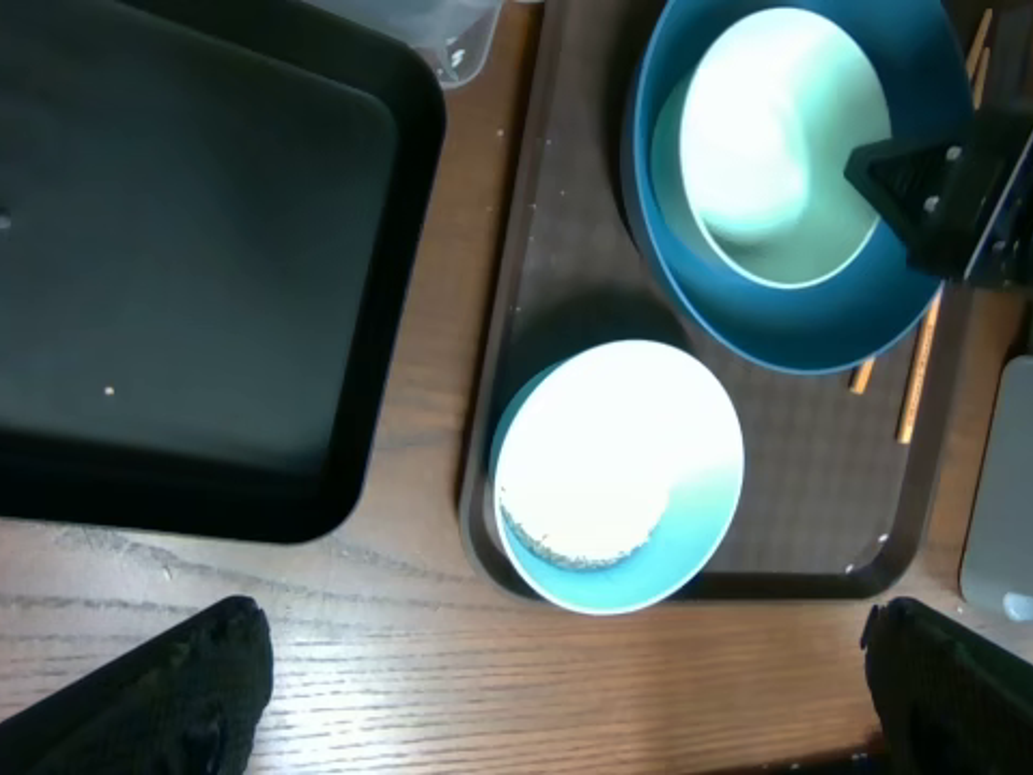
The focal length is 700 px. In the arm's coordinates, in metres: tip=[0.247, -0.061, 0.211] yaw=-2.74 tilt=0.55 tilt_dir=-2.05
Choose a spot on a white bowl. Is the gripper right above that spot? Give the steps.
White bowl: pixel (773, 108)
Going straight down, the gripper lands at: (345, 414)
Error right in the image ~ 0.207 m
Error up in the image ~ 0.142 m
Image right, in the arm's axes = (cos(yaw), sin(yaw)) = (cos(-2.74), sin(-2.74)) = (-0.920, -0.391)
Image up, in the arm's axes = (-sin(yaw), cos(yaw)) = (0.391, -0.920)
Move = error right * image right + error up * image up = 0.207 * (-0.920, -0.391) + 0.142 * (0.391, -0.920) = (-0.135, -0.212) m
New position = tip + move = (0.247, -0.061) + (-0.135, -0.212) = (0.112, -0.273) m
Distance to move = sqrt((-0.135)**2 + (-0.212)**2) = 0.251 m
Lined up (within 0.02 m)? 0.251 >= 0.02, so no
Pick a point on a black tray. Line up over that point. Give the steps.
Black tray: pixel (158, 158)
Going straight down, the gripper lands at: (345, 414)
Error right in the image ~ -0.063 m
Error up in the image ~ 0.097 m
Image right, in the arm's axes = (cos(yaw), sin(yaw)) = (cos(-2.74), sin(-2.74)) = (-0.920, -0.391)
Image up, in the arm's axes = (-sin(yaw), cos(yaw)) = (0.391, -0.920)
Move = error right * image right + error up * image up = -0.063 * (-0.920, -0.391) + 0.097 * (0.391, -0.920) = (0.096, -0.065) m
New position = tip + move = (0.247, -0.061) + (0.096, -0.065) = (0.343, -0.126) m
Distance to move = sqrt(0.096**2 + (-0.065)**2) = 0.116 m
Already lined up (within 0.02 m)? 0.116 >= 0.02, so no
